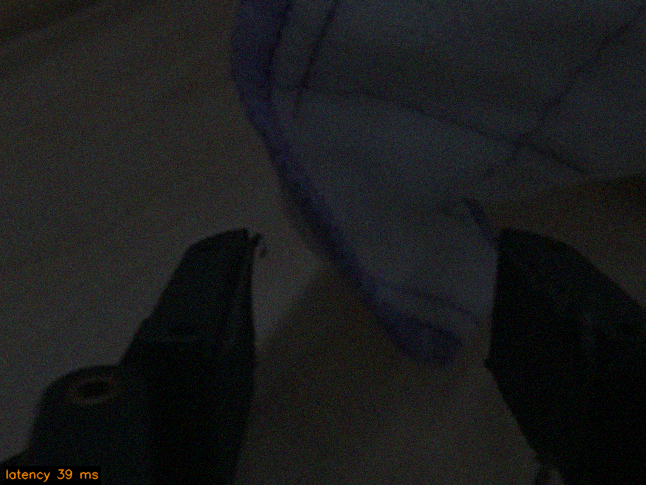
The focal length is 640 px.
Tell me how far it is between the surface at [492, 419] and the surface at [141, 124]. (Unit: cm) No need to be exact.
Roughly 10 cm.
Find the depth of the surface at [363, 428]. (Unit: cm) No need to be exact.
Roughly 12 cm.
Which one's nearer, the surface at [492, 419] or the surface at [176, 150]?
The surface at [492, 419].
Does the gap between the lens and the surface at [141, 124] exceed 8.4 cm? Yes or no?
Yes.
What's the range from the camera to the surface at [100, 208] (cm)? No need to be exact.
Roughly 14 cm.
